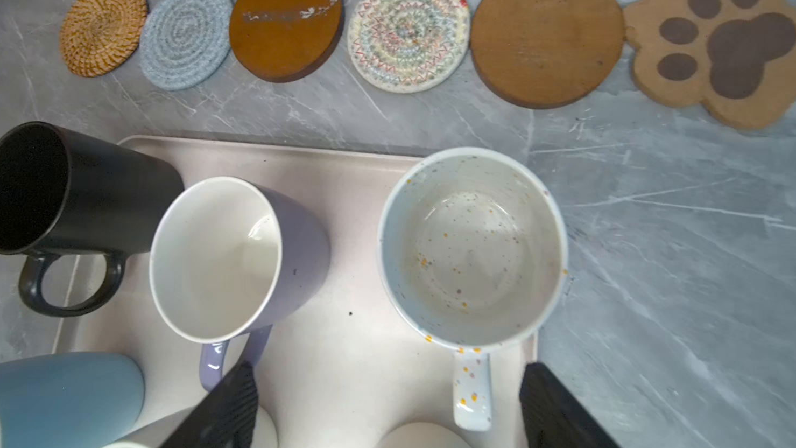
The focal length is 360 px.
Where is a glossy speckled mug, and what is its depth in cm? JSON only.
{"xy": [472, 239], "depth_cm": 25.7}
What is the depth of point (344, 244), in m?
0.28
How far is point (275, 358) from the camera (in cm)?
27.5
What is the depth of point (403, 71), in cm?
29.7
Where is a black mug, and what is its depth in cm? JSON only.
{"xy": [67, 194], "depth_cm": 22.7}
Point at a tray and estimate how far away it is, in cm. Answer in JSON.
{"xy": [350, 376], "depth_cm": 26.2}
